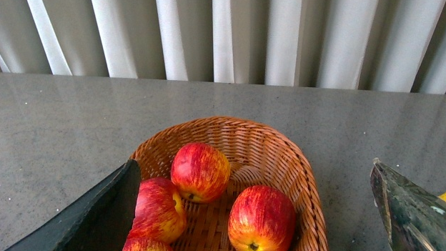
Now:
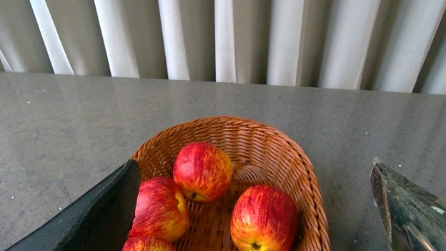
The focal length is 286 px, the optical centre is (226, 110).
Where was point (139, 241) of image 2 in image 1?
[136, 242]
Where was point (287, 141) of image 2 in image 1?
[285, 142]
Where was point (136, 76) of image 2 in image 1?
[134, 76]
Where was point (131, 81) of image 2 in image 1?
[129, 81]
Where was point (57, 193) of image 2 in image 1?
[54, 194]
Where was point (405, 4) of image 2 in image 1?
[403, 4]
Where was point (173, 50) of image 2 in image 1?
[171, 50]
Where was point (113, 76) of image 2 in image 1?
[111, 76]
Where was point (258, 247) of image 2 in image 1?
[255, 247]
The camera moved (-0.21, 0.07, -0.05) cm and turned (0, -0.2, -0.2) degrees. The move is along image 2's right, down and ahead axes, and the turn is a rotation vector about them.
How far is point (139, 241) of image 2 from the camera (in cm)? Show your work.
In image 1: (136, 242)
Lens distortion: small
With the camera's turn undone = (136, 242) rotated by (0, 0.2, 0.2) degrees = (137, 242)
Disparity in x = 137 - 139 = -2 px, too small to triangulate
Depth by eye ~ 23.5 cm
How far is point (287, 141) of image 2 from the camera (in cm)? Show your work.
In image 1: (285, 142)
Lens distortion: small
With the camera's turn undone = (285, 142) rotated by (0, 0.2, 0.2) degrees = (286, 142)
Disparity in x = 286 - 287 = -1 px, too small to triangulate
Depth by eye ~ 38.5 cm
